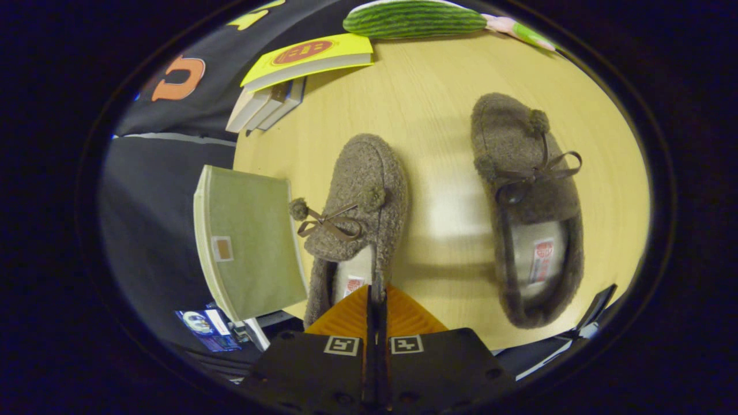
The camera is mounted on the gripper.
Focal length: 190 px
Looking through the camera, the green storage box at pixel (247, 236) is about 0.243 m away.
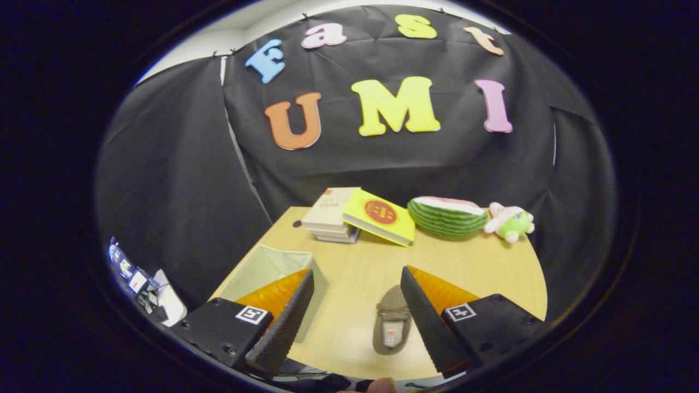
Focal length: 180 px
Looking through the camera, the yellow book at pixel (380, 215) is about 0.607 m away.
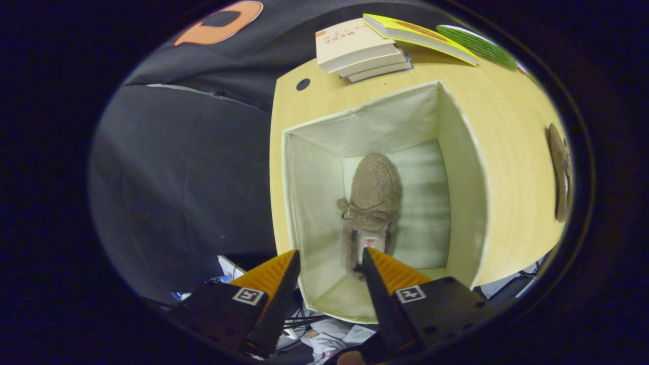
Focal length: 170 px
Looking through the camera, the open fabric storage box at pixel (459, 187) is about 0.160 m away.
